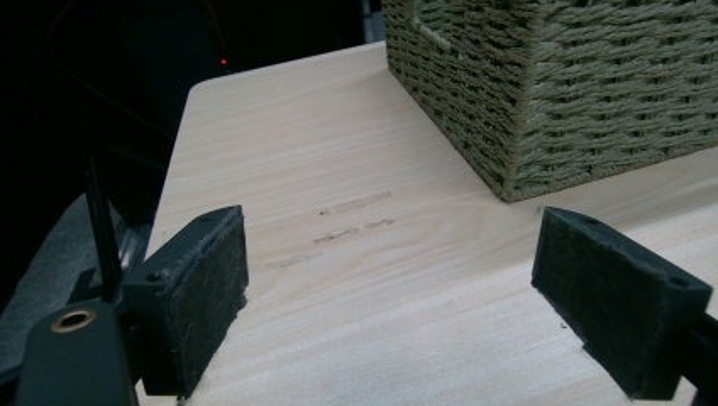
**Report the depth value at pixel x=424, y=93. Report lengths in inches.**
Around 13.1 inches.

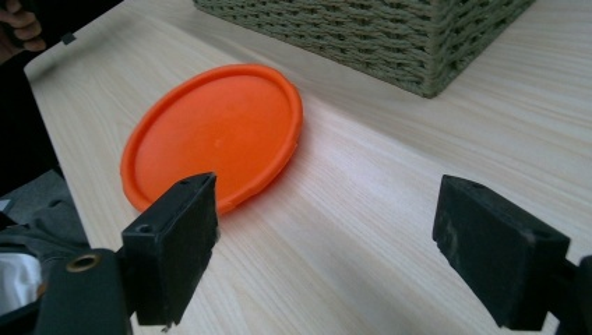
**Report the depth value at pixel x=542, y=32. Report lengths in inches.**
Around 8.4 inches.

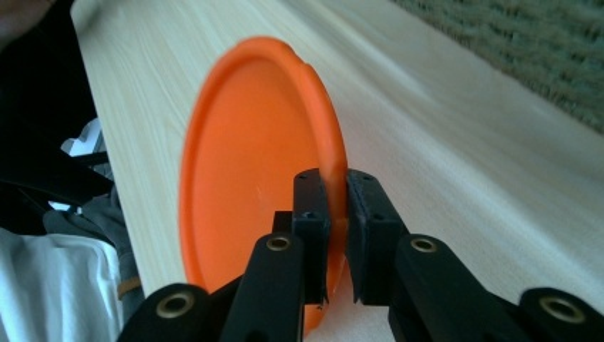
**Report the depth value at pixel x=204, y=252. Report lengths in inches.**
Around 7.6 inches.

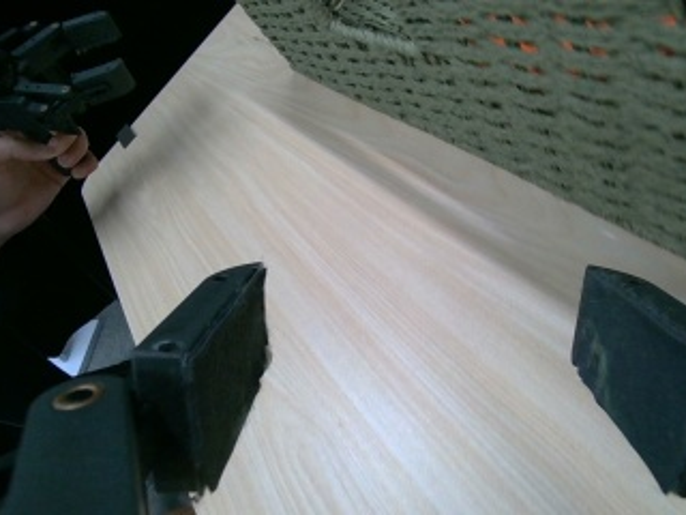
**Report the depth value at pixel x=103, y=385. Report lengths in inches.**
Around 2.7 inches.

